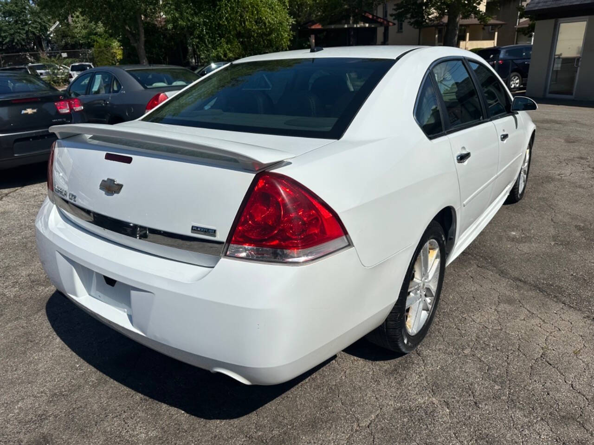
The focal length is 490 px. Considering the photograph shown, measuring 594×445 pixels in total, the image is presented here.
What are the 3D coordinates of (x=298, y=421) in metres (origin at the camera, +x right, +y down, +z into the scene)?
(0.01, 0.93, 2.30)

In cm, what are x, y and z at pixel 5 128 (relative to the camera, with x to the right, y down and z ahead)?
(-362, -117, 609)

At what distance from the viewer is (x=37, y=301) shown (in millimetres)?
3473

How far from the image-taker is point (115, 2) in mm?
19391

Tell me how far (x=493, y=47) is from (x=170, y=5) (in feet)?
41.4

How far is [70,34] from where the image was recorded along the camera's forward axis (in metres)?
48.6

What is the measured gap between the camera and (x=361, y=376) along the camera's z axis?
2.60 meters

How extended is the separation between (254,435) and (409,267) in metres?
1.06

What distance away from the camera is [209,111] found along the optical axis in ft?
9.60

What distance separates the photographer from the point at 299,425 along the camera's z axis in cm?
228

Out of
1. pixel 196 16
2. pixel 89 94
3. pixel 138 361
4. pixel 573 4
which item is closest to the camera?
pixel 138 361

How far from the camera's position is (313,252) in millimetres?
1876

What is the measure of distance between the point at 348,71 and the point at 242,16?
18.0 meters

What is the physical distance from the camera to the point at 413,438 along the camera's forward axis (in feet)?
7.16

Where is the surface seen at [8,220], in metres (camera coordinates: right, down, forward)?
(-3.06, -0.02, 5.20)

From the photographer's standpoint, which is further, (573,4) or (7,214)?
(573,4)

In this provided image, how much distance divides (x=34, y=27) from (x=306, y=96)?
61.7 metres

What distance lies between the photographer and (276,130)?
245 centimetres

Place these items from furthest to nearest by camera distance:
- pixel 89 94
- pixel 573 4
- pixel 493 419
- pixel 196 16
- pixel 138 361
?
1. pixel 196 16
2. pixel 573 4
3. pixel 89 94
4. pixel 138 361
5. pixel 493 419

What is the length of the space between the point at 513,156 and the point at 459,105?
4.36ft

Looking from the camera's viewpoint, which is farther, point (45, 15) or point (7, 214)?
point (45, 15)

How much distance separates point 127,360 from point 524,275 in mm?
2876
